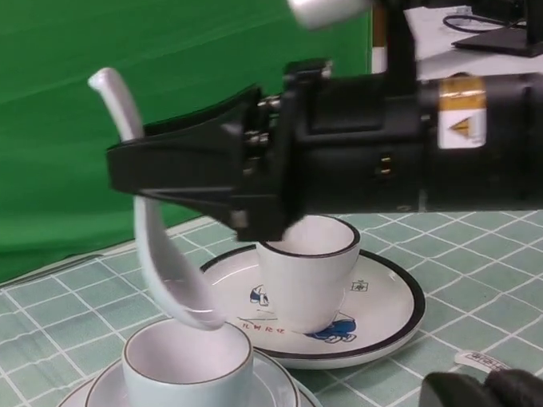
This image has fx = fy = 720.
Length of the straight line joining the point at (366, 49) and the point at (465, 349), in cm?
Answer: 43.5 cm
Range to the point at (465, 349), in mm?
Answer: 558 mm
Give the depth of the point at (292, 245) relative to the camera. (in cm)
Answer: 56.2 cm
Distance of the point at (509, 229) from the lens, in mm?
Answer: 754 mm
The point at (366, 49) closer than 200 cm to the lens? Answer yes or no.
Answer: yes
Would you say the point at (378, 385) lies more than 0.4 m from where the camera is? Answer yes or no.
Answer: yes
